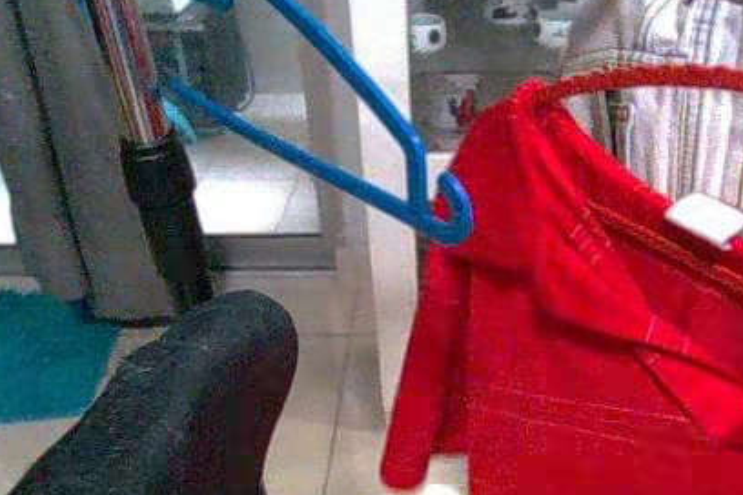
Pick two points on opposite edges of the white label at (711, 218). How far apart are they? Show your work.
True size ≈ 2.7 cm
Opposite edges: (675, 200), (738, 233)
Size in pixels = √((738 − 675)² + (233 − 200)²) = 71 px
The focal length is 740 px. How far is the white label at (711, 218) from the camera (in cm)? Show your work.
Distance = focal length × true size ÷ size in pixels = 740 × 2.7 ÷ 71 = 28.1 cm
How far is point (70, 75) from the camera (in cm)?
101.5
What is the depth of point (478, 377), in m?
0.378
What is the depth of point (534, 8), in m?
0.905
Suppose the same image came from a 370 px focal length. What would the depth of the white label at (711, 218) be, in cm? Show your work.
Distance = focal length × true size ÷ size in pixels = 370 × 2.7 ÷ 71 = 14.1 cm
